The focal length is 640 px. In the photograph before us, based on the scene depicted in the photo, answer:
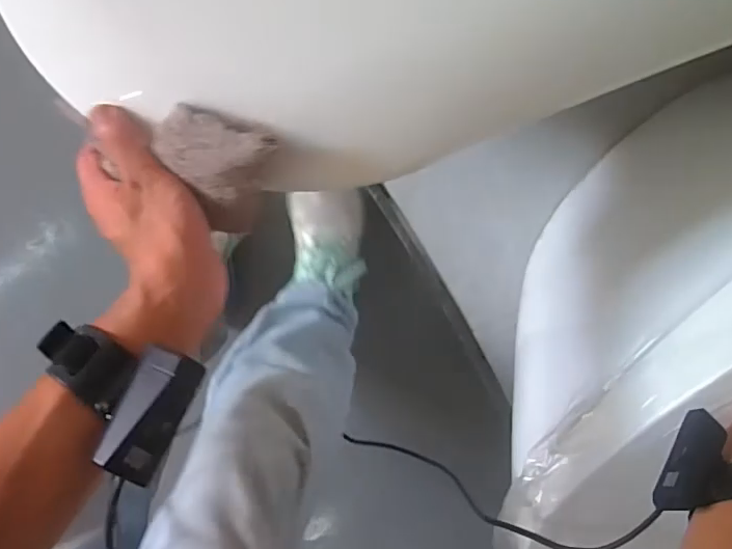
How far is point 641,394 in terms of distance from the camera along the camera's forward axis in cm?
48.8

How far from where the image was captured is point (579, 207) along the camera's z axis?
2.463 ft

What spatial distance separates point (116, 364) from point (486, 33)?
28.2cm

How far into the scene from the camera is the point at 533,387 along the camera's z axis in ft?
2.161

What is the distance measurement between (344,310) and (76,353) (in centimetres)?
57.1

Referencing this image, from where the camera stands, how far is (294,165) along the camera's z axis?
381 mm

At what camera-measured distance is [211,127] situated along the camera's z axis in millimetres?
350

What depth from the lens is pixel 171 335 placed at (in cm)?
34.9

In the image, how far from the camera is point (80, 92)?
362mm

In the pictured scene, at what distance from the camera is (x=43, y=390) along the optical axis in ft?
1.006

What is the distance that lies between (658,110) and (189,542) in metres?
0.764

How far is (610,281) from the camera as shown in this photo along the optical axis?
58.7 centimetres

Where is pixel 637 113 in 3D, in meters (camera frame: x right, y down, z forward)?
(0.361, -0.210, 0.758)

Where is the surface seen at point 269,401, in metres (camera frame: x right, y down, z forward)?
(-0.088, 0.117, 0.579)

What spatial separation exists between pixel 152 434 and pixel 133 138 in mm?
180

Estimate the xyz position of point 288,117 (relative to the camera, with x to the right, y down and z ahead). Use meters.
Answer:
(-0.042, -0.093, 0.368)

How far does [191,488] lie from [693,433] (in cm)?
39.7

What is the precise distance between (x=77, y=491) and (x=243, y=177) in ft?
0.657
